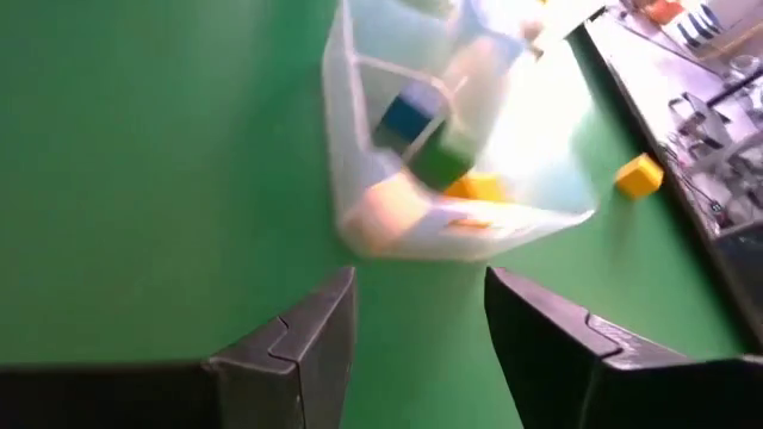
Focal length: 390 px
The block near [639, 174] has a width of 4.5 centimetres.
The estimated depth of the block near [639, 174] from the camera is 40.1 centimetres.
